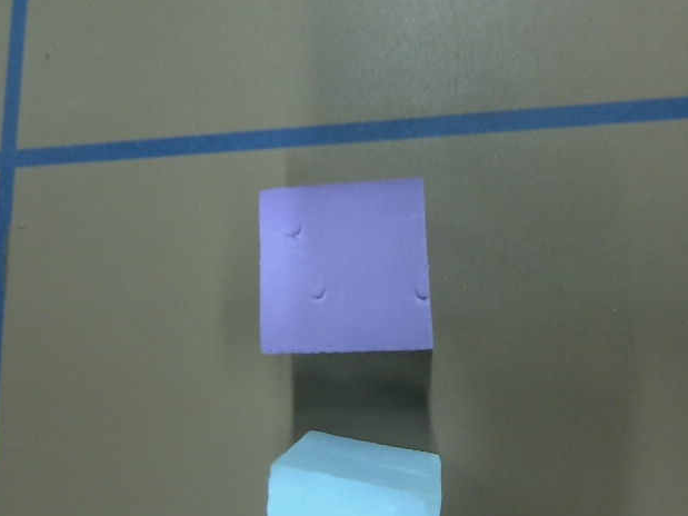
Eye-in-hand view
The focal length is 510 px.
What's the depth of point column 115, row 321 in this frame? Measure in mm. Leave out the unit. 302
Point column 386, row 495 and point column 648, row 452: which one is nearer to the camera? point column 386, row 495
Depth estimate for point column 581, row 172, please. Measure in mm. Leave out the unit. 259
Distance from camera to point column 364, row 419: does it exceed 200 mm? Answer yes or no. yes
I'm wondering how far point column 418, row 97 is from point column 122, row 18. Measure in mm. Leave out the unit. 201
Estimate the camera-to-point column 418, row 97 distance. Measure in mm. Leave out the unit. 282
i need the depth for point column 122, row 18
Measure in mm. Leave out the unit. 329
